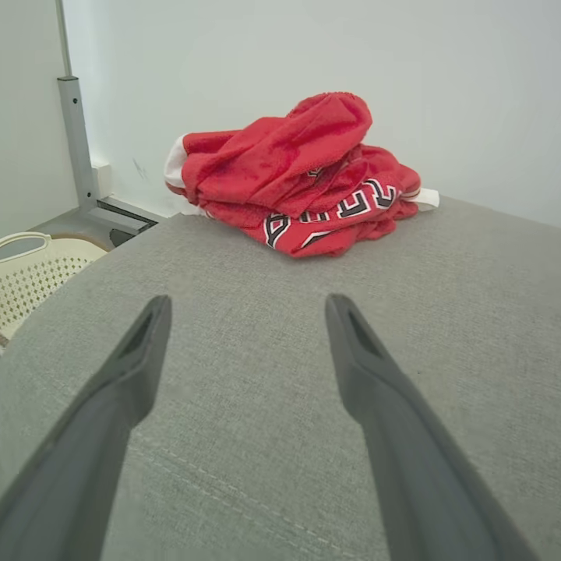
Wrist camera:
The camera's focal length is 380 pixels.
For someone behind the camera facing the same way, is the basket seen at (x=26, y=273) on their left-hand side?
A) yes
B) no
A
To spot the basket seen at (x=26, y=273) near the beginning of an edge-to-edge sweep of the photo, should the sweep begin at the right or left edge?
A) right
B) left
B
